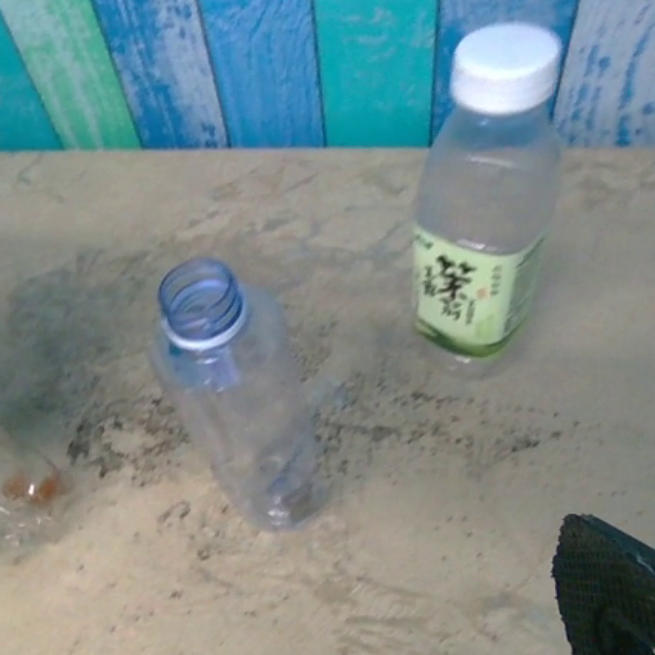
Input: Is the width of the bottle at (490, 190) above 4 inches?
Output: No.
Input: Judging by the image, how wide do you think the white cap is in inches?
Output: 1.5 inches.
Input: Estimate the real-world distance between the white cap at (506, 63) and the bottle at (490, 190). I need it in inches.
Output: 2.1 inches.
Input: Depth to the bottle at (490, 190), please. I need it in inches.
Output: 10.5 inches.
